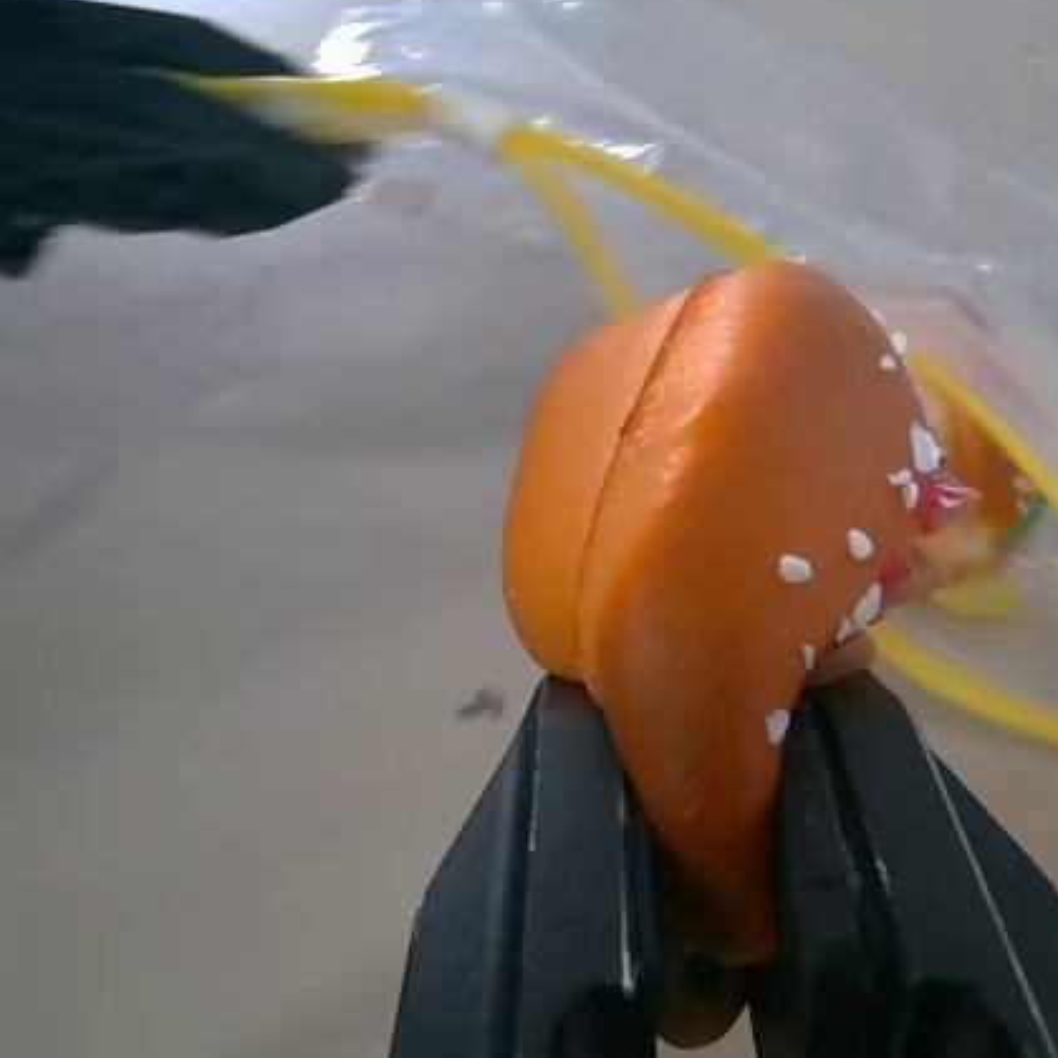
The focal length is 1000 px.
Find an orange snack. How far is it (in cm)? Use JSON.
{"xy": [731, 486], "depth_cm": 7.0}
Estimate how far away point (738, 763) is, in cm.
6.7
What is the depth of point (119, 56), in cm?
16.6
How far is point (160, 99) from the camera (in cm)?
16.7
